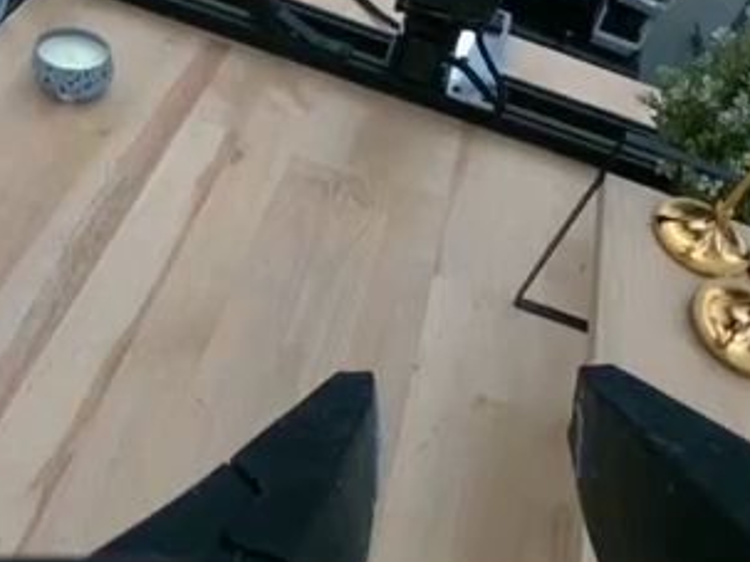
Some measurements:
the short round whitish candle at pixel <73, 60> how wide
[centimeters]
about 6.0 cm
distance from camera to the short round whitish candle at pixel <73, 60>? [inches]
about 25.2 in
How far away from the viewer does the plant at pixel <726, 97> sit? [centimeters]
about 61.8 cm
